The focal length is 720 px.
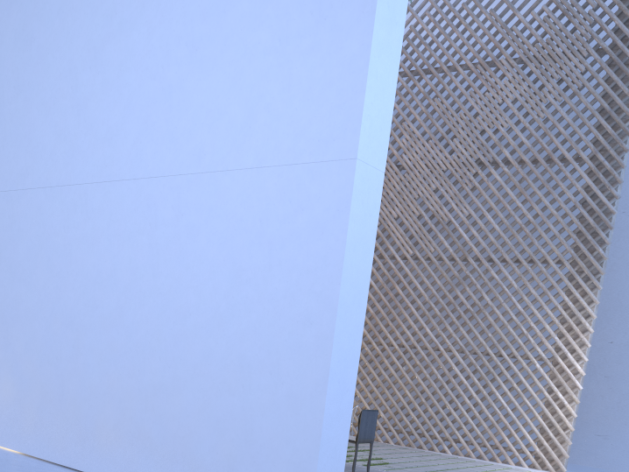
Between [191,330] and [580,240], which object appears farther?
[580,240]

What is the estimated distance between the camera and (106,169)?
3.60 metres

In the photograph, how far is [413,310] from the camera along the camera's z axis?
6733 millimetres

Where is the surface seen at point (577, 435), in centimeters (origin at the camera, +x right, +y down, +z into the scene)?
(249, 182, 677)

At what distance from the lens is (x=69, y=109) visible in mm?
3830

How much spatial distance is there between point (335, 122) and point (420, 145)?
4.28m

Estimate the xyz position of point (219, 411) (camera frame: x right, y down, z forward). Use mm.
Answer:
(-388, 691, 2928)

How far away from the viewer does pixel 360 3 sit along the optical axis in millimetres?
2887

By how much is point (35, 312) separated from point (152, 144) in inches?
44.0

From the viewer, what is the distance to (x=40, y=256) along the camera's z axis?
12.6 ft

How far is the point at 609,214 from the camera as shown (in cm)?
618

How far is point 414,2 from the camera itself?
742cm

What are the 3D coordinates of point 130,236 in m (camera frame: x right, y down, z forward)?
(-0.83, 0.00, 3.43)

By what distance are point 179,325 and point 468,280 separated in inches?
201

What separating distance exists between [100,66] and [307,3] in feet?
3.88

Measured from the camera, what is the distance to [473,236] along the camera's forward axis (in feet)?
21.9

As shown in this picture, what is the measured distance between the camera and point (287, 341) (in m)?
2.79

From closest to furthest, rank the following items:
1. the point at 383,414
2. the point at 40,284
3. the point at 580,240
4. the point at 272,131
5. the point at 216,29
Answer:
the point at 272,131, the point at 216,29, the point at 40,284, the point at 580,240, the point at 383,414

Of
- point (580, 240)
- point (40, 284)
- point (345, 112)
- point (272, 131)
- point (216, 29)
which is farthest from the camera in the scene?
point (580, 240)

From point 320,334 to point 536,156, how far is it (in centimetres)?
429

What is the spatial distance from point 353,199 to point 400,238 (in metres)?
4.24

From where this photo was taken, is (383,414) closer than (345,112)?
No
